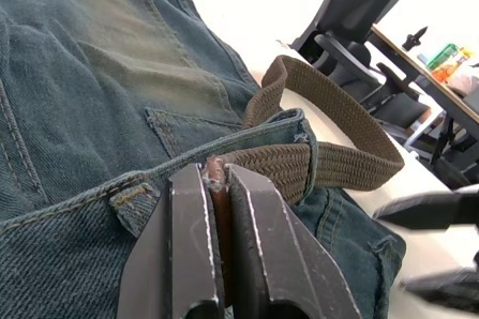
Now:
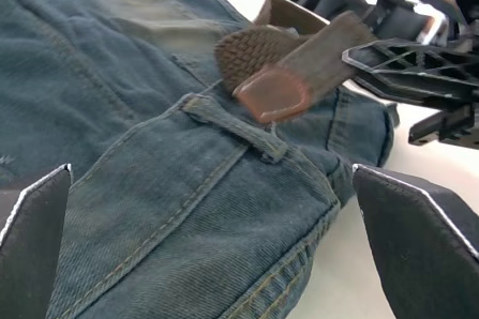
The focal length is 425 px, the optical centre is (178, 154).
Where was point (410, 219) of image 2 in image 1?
on the gripper
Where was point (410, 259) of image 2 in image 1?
on the gripper
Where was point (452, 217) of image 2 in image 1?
on the gripper
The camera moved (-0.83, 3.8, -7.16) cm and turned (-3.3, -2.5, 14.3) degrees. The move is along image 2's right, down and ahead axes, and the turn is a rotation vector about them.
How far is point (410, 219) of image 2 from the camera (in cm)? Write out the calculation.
In image 1: it moves with the camera, so can't triangulate
Depth by eye ≈ 7.8 cm
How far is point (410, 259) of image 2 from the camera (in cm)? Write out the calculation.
In image 1: it moves with the camera, so can't triangulate
Depth by eye ≈ 7.8 cm
